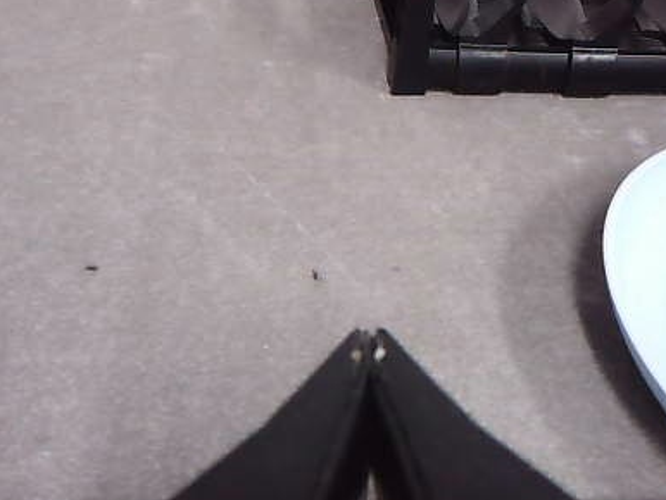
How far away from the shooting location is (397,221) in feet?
0.95

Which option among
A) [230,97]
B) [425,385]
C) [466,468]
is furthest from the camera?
[230,97]

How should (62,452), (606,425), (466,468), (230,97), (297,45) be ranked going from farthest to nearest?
(297,45), (230,97), (606,425), (62,452), (466,468)

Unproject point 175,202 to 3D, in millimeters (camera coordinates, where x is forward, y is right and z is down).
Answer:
(285, -57, -17)

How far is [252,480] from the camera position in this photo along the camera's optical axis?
85 mm

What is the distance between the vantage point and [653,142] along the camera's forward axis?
0.34m

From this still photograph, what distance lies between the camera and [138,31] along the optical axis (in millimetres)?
367

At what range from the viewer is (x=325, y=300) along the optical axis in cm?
25.8

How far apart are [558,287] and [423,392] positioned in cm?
18.1

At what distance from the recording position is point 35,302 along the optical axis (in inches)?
9.73

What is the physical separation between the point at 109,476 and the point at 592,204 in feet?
0.67

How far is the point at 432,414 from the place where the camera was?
3.90 inches

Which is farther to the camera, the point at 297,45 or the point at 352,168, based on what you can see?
the point at 297,45

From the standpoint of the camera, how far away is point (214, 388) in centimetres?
23.0

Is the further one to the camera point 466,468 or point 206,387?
point 206,387

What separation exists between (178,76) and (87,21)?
0.205 feet

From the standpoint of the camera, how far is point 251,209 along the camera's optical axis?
28.7 centimetres

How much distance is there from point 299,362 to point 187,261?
2.19 inches

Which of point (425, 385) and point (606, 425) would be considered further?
point (606, 425)

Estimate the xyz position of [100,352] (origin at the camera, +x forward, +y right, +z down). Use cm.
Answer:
(23.6, -6.8, 3.0)

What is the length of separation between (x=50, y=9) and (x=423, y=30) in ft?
0.59

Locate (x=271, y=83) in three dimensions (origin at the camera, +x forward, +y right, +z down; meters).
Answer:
(0.348, -0.027, -0.075)

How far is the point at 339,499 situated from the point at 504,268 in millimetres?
189
